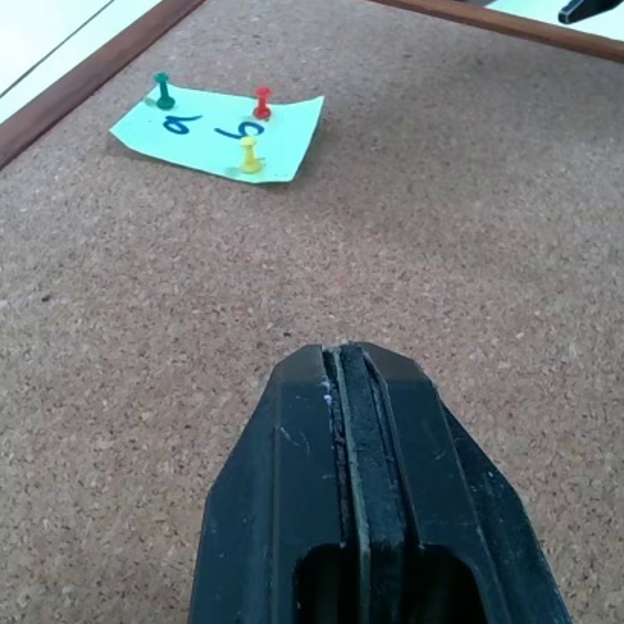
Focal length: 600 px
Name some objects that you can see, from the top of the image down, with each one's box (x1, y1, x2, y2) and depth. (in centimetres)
- green push pin: [154, 73, 175, 110]; 26.0 cm
- green paper note: [111, 84, 323, 183]; 25.0 cm
- red push pin: [253, 87, 272, 121]; 25.7 cm
- yellow push pin: [240, 136, 262, 174]; 23.5 cm

